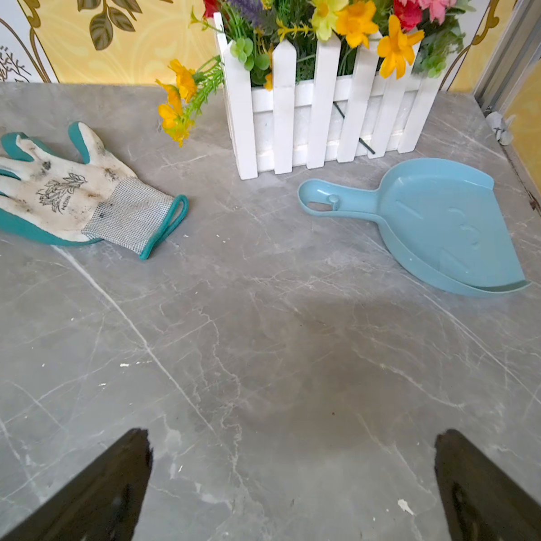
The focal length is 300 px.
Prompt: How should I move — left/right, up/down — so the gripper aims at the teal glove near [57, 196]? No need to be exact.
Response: 22cm to the left; 2cm up

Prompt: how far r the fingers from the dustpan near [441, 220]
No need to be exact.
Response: approximately 27cm

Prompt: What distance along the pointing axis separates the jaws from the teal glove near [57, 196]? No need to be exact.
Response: approximately 22cm

